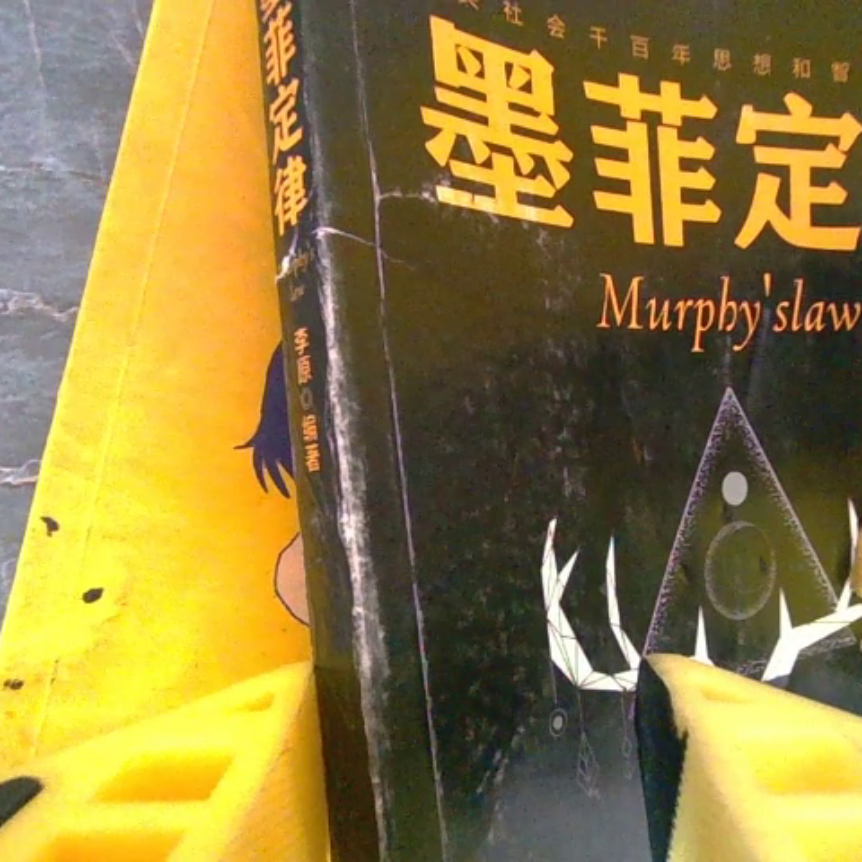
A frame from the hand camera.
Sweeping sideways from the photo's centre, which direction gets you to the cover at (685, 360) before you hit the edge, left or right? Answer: Right.
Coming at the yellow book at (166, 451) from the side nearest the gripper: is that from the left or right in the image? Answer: Right.
